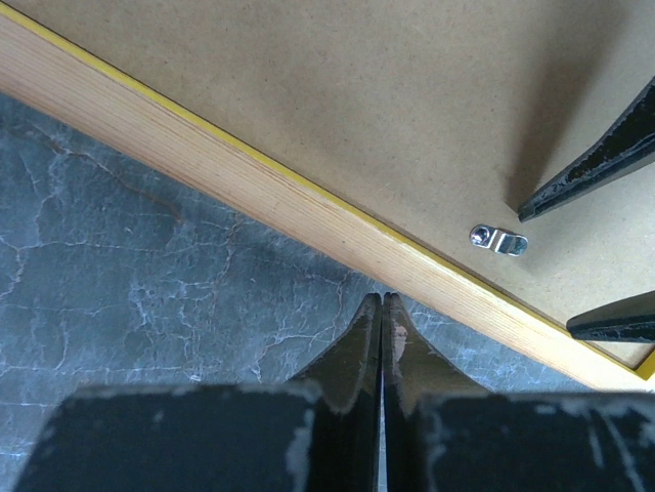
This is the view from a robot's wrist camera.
- Does the ray from the fingers go within 0.6 in of the small metal clip at pixel 490,238?
- no
- how far ahead along the gripper direction is the small metal clip at pixel 490,238
- around 0.7 in
